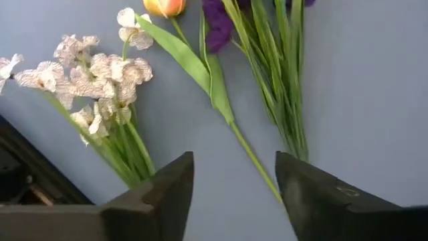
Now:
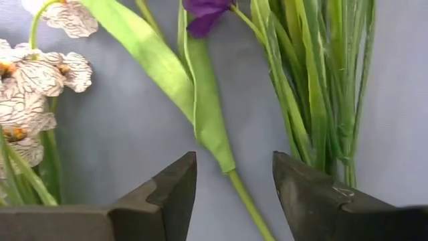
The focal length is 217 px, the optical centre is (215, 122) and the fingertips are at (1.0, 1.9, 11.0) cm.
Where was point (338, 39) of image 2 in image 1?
[285, 51]
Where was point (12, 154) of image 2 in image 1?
[121, 114]
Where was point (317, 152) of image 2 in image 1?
[279, 110]
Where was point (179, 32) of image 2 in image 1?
[200, 46]
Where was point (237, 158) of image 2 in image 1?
[235, 113]
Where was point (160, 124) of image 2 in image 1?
[191, 98]
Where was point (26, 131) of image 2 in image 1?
[126, 102]
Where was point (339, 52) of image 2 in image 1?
[286, 57]
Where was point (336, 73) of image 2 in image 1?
[286, 68]
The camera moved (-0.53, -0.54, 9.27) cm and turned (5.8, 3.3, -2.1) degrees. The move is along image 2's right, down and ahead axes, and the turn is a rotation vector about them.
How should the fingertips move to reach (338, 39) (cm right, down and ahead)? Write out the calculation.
Same point in image 1: (285, 51)
Lens distortion: small
Corrected for the turn = (285, 51) rotated by (-5.8, -3.3, 2.1) degrees = (272, 78)
Disparity in x = 272 - 338 = -66 px
Pixels from centre = 272 - 215 = 57 px
Depth = (focal length * move right - pixels from centre * move ahead) / disparity = (217 * (-0.53) - 57 * 9.27) / (-66) = (-115.01 - 528.39) / (-66) = -643.4 / (-66) = 9.7 cm
Right of the camera = (x - centre x) * depth / focal length = (338 - 215) * 9.7 / 217 = 5.5 cm
Down from the camera = (y - centre y) * depth / focal length = (39 - 122) * 9.7 / 217 = -3.7 cm
Offset = (right, down, depth) - fingertips = (5.5, -3.7, 9.7) - (1.0, 1.9, 11.0) = (4.5, -5.6, -1.3) cm
Between the fingers? no
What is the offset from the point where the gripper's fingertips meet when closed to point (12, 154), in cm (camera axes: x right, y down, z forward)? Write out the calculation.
Same point in image 1: (121, 114)
Lens distortion: small
Corrected for the turn = (121, 114) rotated by (-5.8, -3.3, 2.1) degrees = (106, 132)
Disparity in x = 106 - 12 = 94 px
Pixels from centre = 106 - 215 = -109 px
Depth = (focal length * move right - pixels from centre * move ahead) / disparity = (217 * (-0.53) - (-109) * 9.27) / 94 = (-115.01 - (-1010.43)) / 94 = 895.42 / 94 = 9.5 cm
Right of the camera = (x - centre x) * depth / focal length = (12 - 215) * 9.5 / 217 = -8.9 cm
Down from the camera = (y - centre y) * depth / focal length = (154 - 122) * 9.5 / 217 = 1.4 cm
Offset = (right, down, depth) - fingertips = (-8.9, 1.4, 9.5) - (1.0, 1.9, 11.0) = (-9.9, -0.5, -1.5) cm
Between the fingers? no
